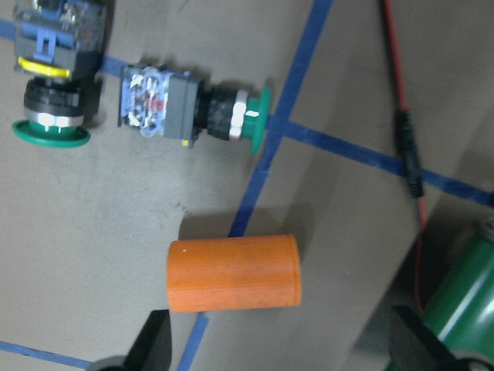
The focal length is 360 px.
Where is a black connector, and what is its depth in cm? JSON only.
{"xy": [405, 138], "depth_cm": 22.2}
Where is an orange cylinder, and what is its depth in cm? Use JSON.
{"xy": [242, 272], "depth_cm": 21.8}
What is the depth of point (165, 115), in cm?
19.2
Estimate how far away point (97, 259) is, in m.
0.254
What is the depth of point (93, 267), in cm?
25.6
